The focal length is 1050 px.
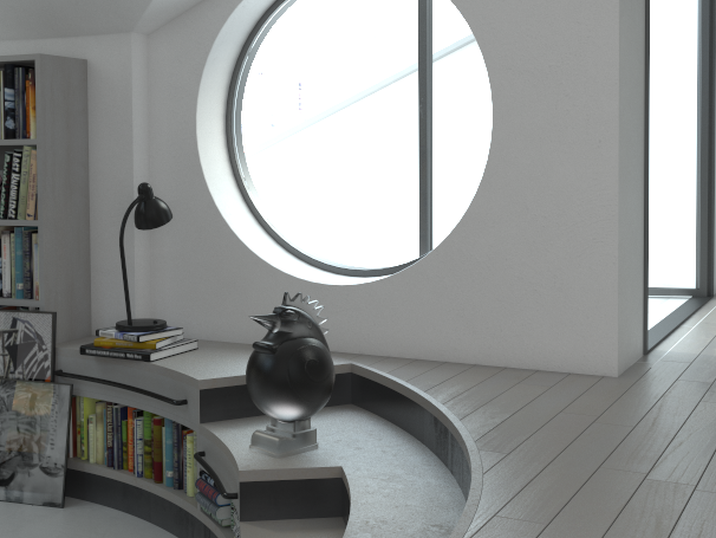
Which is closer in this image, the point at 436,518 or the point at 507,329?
the point at 436,518

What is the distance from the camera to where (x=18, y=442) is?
15.7 ft

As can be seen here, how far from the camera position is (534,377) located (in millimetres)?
4177

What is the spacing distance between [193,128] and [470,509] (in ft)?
9.33

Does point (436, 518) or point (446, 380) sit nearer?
point (436, 518)

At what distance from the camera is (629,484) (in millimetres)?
2834

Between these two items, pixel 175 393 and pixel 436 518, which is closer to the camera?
pixel 436 518

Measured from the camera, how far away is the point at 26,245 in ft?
16.0

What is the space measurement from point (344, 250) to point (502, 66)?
2089cm

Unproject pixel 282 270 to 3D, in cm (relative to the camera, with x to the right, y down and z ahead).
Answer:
(-35, 0, 482)

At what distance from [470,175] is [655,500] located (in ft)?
129

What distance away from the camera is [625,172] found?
423 centimetres

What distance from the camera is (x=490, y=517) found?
2566mm

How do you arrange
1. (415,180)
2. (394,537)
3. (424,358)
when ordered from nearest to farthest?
(394,537) < (424,358) < (415,180)

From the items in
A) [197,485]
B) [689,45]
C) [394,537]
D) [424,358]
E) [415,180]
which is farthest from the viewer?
[689,45]

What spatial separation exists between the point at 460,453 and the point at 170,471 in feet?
5.22

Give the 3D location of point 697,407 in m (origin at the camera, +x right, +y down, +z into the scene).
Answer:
(1.16, 0.47, 3.70)

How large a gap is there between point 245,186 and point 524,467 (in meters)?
2.59

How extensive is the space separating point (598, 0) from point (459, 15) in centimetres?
4919

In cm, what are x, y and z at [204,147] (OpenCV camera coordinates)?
(-74, -59, 500)

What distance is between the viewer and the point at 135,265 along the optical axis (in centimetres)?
501

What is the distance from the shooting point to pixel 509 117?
4275mm

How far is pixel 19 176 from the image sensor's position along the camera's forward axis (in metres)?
4.85
